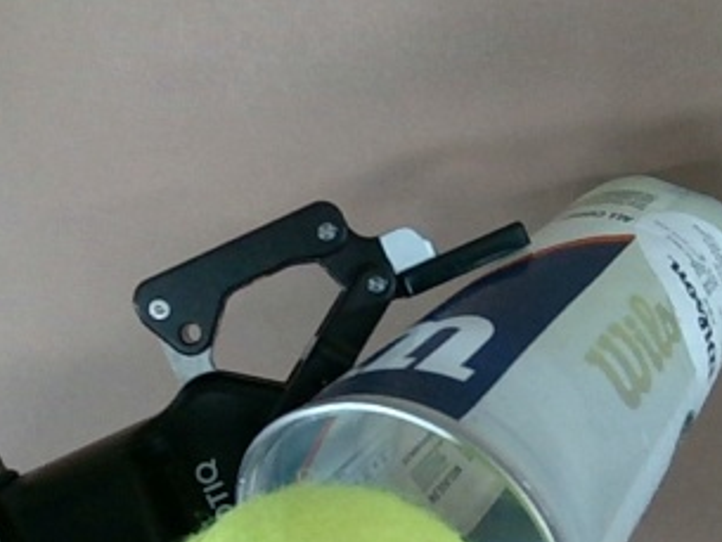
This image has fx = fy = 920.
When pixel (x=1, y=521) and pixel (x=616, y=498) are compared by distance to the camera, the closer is pixel (x=616, y=498).
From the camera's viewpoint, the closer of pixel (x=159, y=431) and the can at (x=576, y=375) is the can at (x=576, y=375).
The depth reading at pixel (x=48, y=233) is 49.9cm.
